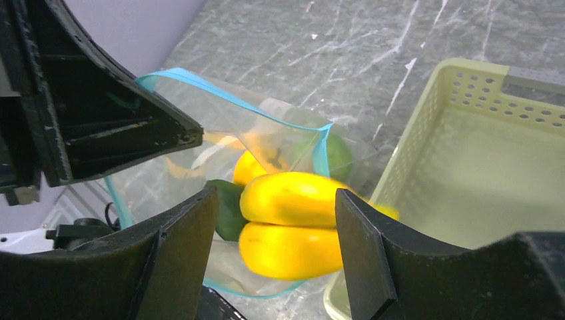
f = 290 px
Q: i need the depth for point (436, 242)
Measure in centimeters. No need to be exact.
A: 8
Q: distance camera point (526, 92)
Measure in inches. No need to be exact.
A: 12
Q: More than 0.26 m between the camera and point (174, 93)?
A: Yes
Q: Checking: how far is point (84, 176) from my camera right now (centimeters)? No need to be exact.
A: 15
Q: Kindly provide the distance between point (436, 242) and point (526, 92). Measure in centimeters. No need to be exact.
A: 33
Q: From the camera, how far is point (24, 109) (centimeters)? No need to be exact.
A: 12
